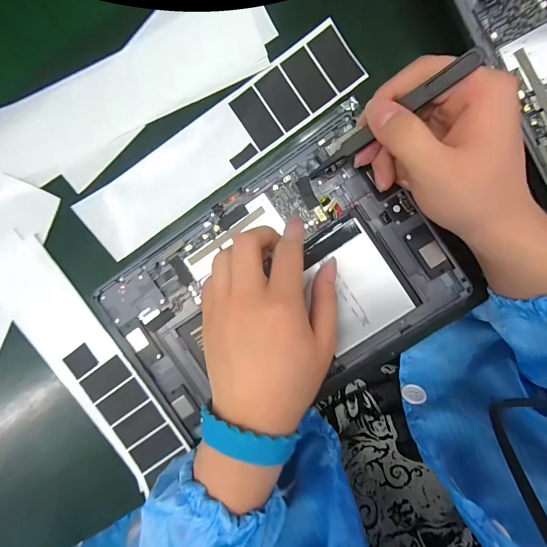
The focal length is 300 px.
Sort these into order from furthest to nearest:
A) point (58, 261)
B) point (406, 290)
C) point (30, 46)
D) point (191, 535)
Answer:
1. point (30, 46)
2. point (58, 261)
3. point (406, 290)
4. point (191, 535)

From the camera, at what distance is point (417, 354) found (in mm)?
289

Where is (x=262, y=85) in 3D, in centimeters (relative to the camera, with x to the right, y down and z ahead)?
(-0.9, -16.0, 25.3)

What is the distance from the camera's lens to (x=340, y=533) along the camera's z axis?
174mm

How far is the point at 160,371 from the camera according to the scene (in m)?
0.248

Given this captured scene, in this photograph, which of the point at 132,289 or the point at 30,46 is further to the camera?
the point at 30,46

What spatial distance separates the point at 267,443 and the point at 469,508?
0.115m

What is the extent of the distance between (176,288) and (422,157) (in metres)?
0.195

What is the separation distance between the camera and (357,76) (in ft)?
0.810

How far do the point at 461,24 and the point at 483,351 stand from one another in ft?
0.879

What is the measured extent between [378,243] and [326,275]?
58mm

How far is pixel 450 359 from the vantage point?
284 mm

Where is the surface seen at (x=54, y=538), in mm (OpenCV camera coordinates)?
(-221, 267, 300)

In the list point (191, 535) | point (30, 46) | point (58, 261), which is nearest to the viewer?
point (191, 535)

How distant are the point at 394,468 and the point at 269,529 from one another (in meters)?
0.107

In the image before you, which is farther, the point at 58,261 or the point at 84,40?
the point at 84,40

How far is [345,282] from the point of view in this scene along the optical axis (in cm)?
23.3

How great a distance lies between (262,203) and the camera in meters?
0.234

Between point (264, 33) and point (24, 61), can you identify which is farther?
point (24, 61)

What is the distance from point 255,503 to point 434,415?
0.149 m

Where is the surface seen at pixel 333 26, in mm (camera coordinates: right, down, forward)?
(49, -203, 245)

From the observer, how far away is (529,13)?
0.214m

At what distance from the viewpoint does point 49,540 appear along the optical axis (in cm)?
30.2
